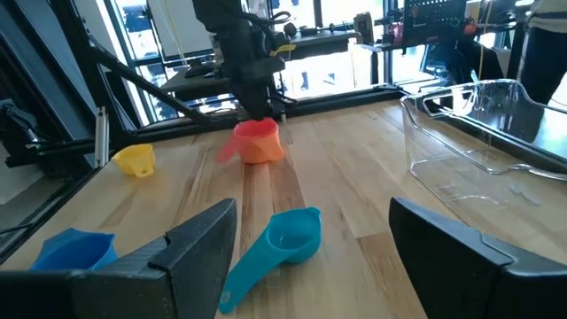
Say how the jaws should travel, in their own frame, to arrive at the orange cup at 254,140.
left: 7.0 cm, down: 8.6 cm, forward: 37.9 cm
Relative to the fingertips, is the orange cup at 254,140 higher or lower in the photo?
higher
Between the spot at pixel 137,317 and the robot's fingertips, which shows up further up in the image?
the robot's fingertips
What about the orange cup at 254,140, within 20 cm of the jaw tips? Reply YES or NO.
NO
